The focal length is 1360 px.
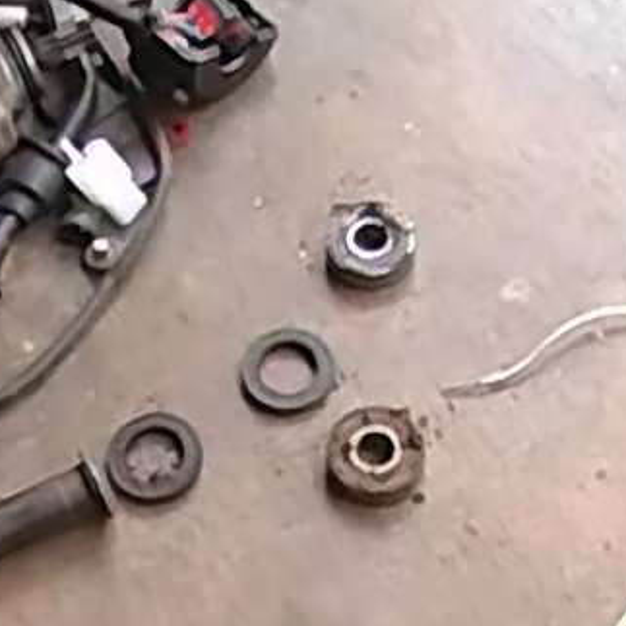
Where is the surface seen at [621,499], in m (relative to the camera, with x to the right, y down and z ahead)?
(0.097, 0.058, 0.442)

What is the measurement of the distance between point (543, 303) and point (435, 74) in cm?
11.0

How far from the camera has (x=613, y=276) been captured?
0.485 metres

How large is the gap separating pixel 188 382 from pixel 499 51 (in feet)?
0.604

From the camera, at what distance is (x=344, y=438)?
1.468 ft

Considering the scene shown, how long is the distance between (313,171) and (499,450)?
0.128 meters

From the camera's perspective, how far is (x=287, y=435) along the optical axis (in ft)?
1.505

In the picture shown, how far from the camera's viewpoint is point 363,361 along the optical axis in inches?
18.49

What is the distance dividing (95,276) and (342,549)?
0.137 meters

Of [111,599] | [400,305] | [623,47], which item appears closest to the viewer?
[111,599]

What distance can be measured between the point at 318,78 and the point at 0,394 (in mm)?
175

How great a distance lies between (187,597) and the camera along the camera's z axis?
17.06 inches

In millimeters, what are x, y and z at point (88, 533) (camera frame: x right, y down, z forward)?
(-74, 72, 444)

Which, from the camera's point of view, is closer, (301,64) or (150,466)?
(150,466)

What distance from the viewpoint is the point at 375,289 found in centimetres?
48.4

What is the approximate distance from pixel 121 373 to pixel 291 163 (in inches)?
4.11

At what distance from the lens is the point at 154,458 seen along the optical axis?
1.493 feet

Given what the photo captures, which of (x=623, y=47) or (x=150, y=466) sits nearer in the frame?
(x=150, y=466)

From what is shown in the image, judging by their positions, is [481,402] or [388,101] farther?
[388,101]

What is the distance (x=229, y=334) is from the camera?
0.478 m

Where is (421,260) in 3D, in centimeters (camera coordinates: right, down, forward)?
(3.8, -1.9, 48.7)

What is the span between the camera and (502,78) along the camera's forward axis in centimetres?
52.9

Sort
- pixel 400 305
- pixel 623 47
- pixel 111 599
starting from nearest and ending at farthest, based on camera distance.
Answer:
pixel 111 599
pixel 400 305
pixel 623 47
